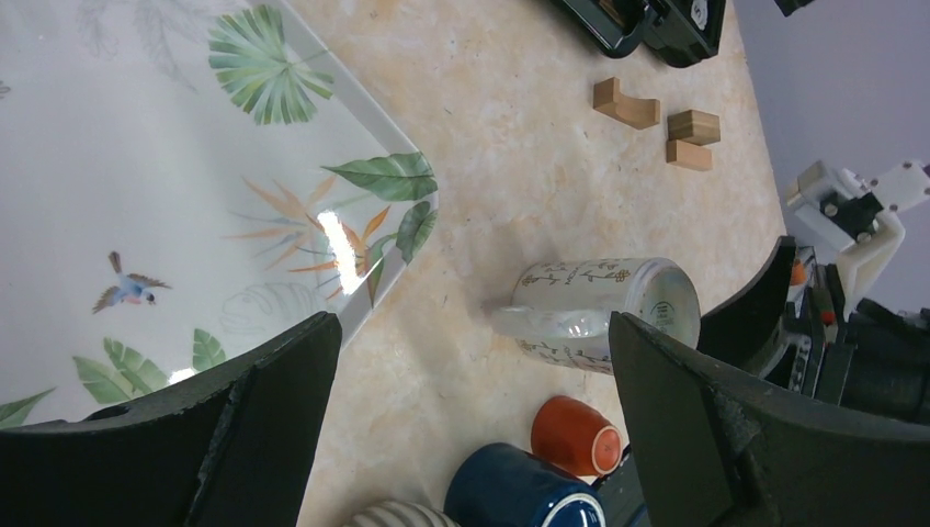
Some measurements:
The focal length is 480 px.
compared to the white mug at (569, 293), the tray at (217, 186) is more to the left in this shot.
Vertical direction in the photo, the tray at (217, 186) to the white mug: down.
